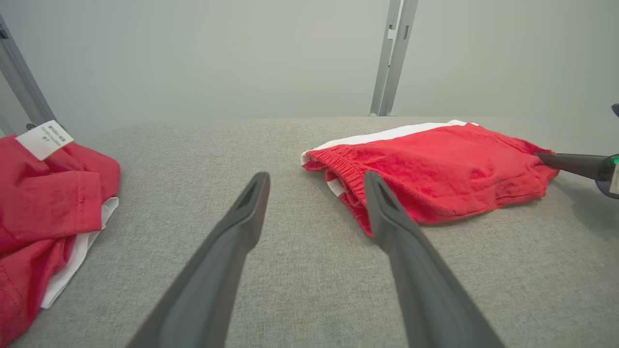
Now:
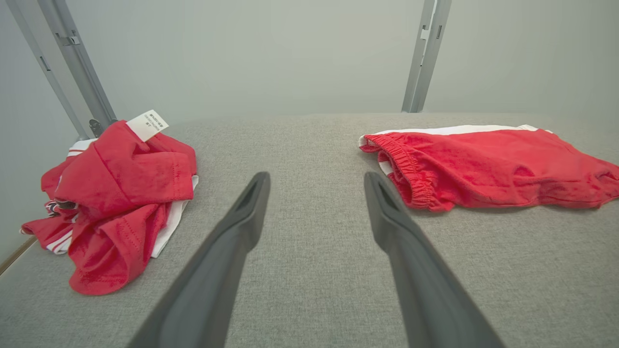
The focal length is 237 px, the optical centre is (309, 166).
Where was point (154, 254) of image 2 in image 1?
[46, 304]
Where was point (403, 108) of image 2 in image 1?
[372, 110]
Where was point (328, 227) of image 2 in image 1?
[266, 261]
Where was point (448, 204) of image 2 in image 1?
hidden
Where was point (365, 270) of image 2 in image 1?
[305, 316]
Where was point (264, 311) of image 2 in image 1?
out of view
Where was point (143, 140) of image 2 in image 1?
[40, 158]
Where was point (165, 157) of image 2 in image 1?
[67, 179]
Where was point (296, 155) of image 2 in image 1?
[242, 168]
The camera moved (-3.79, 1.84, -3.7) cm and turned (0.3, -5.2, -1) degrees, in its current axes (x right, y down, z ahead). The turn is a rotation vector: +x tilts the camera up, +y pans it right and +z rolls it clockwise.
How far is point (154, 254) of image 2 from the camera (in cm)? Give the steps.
Match in image 1: (46, 304)
Lens distortion: too large to triangulate
Depth ≈ 21.0 cm
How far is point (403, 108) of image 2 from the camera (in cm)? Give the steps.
Match in image 1: (372, 110)
Lens distortion: small
Corrected for the turn = (372, 110) rotated by (-0.3, 5.2, 1) degrees = (397, 111)
Parallax in x = 397 - 403 = -6 px, too small to triangulate
Depth ≈ 80.6 cm
